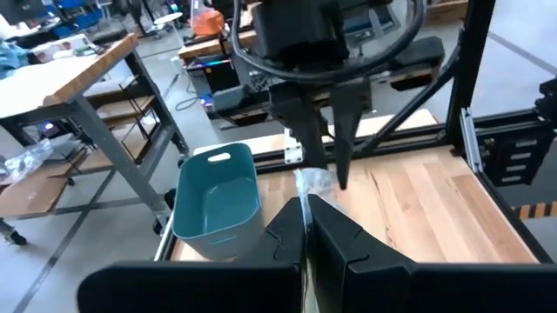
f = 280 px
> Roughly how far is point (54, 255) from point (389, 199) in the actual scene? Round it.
approx. 223 centimetres
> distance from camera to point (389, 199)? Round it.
approx. 66 centimetres
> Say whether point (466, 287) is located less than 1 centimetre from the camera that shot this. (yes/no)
no
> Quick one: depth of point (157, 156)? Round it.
approx. 178 centimetres
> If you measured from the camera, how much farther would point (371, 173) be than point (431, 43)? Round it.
approx. 53 centimetres
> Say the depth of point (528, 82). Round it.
approx. 218 centimetres
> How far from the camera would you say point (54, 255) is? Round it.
approx. 188 centimetres
